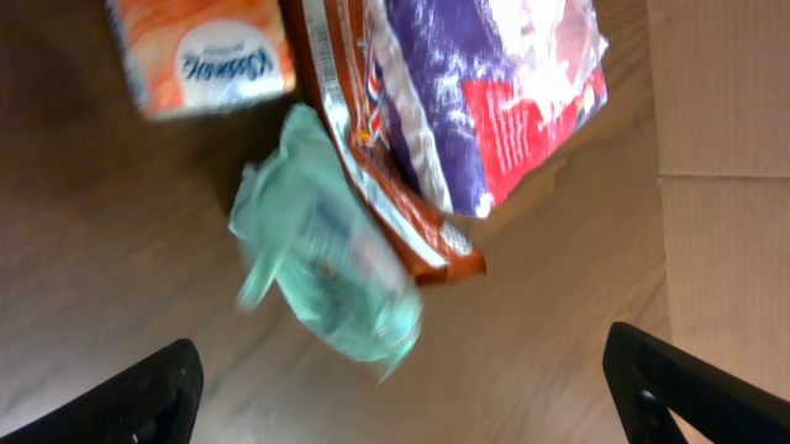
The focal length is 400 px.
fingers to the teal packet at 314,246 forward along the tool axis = 0.058 metres
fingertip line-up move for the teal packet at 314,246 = 0.029 metres to the left, 0.001 metres up
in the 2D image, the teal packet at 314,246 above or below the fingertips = above
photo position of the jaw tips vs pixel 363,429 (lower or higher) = higher
